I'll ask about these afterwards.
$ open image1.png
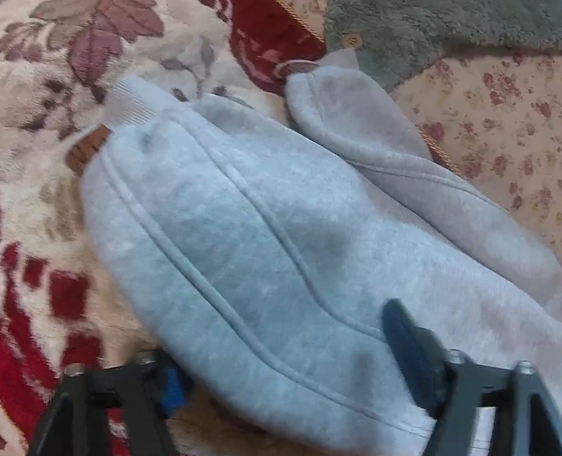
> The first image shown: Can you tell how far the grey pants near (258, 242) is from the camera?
0.114 m
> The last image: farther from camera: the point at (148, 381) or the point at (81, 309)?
the point at (81, 309)
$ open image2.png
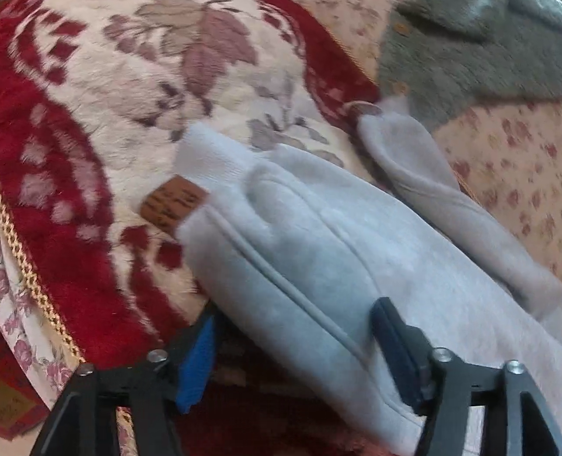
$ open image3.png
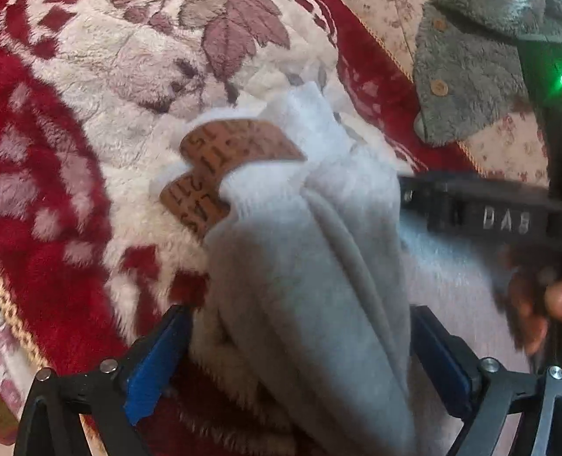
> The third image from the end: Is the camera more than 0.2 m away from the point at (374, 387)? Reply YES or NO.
NO
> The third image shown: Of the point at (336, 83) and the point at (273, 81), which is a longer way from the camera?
the point at (336, 83)
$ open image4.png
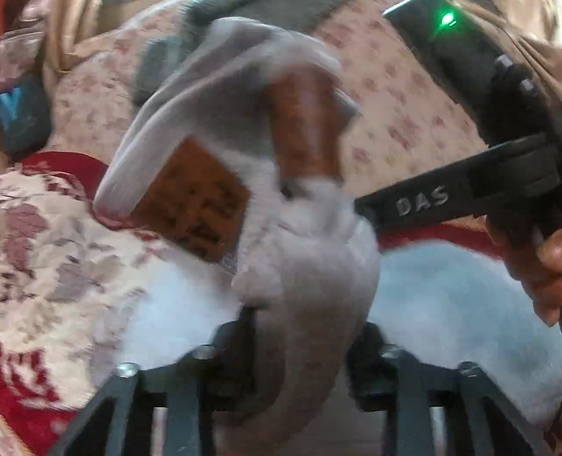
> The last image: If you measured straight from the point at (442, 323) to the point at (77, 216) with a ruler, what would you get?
0.559 m
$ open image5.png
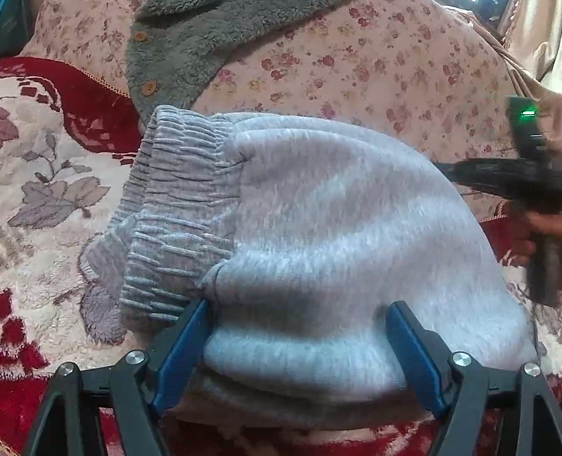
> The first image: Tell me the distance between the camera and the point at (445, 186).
0.197 m
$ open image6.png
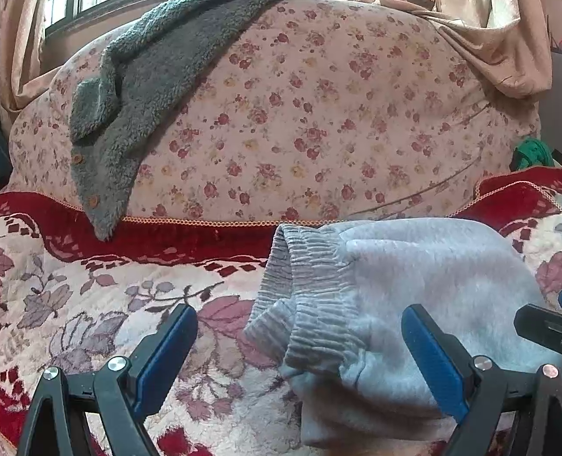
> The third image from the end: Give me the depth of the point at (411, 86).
0.432 m
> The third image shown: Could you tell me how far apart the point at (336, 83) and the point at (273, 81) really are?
0.109 m
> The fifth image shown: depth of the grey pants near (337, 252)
0.117 m
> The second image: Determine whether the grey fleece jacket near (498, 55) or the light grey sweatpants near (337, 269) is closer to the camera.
the light grey sweatpants
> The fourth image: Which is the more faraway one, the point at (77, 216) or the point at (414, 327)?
the point at (77, 216)
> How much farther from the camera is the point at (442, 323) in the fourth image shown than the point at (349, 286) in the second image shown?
0.070 m
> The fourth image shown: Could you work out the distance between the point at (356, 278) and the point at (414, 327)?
0.149 m
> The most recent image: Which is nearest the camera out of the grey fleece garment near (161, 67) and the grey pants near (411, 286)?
the grey pants
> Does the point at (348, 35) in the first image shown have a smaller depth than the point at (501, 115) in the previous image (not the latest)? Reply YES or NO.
YES
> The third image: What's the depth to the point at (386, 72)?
0.325 m
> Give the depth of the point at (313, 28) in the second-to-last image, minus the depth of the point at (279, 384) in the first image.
0.319 m
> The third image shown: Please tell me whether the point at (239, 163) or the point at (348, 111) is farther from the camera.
the point at (348, 111)
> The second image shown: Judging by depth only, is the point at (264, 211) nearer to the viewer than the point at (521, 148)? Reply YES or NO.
YES
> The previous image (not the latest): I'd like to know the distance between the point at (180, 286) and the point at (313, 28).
0.522 m
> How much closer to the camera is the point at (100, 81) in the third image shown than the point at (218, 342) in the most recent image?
0.156 m
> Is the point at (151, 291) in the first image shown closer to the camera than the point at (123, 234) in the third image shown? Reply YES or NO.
YES
